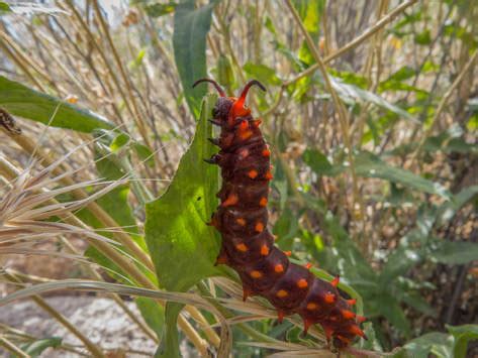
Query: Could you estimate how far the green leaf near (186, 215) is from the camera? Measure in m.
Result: 0.119 m
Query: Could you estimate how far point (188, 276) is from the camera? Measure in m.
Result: 0.121 m
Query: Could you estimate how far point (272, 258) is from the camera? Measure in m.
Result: 0.134 m
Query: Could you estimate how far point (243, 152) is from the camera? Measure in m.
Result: 0.126 m
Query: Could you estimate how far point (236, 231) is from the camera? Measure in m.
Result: 0.128 m
